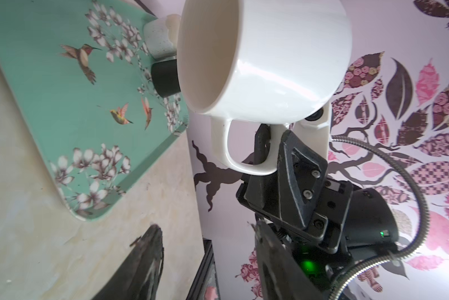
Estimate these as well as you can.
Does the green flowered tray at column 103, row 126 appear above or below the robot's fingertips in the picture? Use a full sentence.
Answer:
The green flowered tray at column 103, row 126 appears above the robot's fingertips in the picture.
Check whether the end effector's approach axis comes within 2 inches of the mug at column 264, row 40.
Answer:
No
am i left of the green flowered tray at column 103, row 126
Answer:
No
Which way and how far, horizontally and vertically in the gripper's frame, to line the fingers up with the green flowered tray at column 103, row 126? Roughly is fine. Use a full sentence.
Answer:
To center the green flowered tray at column 103, row 126 on the tool axis, the gripper moves 6 inches to the left and 2 inches down.
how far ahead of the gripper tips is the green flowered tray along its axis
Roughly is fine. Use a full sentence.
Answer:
The forward distance from the fingertips along the tool axis to the green flowered tray is 8 inches.
